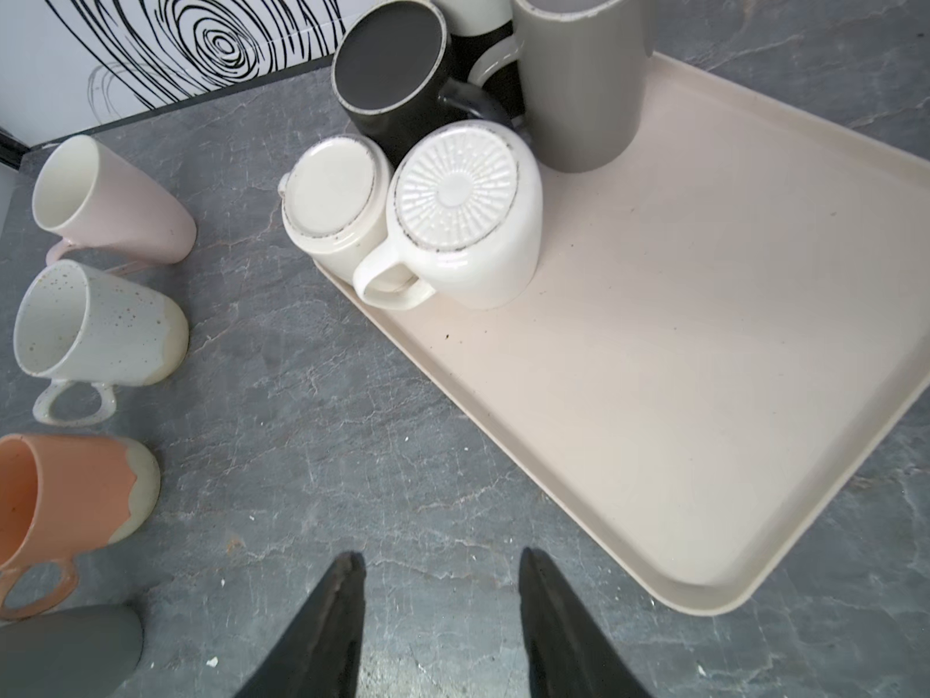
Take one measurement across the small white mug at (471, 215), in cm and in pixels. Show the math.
Actual size ~ 8.8 cm
Endpoints: (386, 215), (542, 215)
Size in the image = 542 - 386 = 156 px
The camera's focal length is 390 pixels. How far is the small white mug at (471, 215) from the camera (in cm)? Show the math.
Depth = focal length * actual size / size in the image = 390 * 8.8 / 156 = 22.0 cm
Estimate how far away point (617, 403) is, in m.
0.250
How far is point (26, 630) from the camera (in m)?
0.277
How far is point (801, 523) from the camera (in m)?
0.200
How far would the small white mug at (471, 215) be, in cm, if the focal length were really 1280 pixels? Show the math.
Depth = focal length * actual size / size in the image = 1280 * 8.8 / 156 = 72.2 cm
